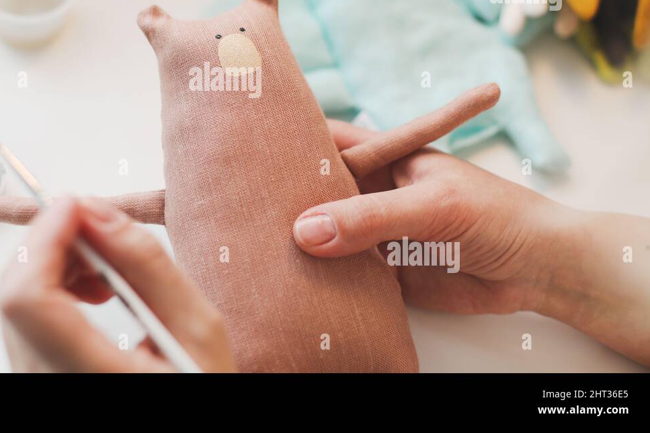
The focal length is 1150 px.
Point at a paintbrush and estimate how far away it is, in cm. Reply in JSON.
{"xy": [109, 275], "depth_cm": 46.0}
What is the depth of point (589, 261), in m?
0.594
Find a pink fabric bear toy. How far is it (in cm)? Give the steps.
Position in the image: (263, 191)
Edges: (154, 6), (350, 370)
Size in the image = sqrt((350 - 154)^2 + (370 - 6)^2) = 413 px
Actual size: about 19.4 cm
Depth = focal length * actual size / size in the image = 1150 * 19.4 / 413 = 54.0 cm
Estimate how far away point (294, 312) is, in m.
0.522
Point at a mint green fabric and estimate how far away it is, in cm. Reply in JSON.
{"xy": [379, 1], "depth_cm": 70.6}
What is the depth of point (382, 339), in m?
0.535
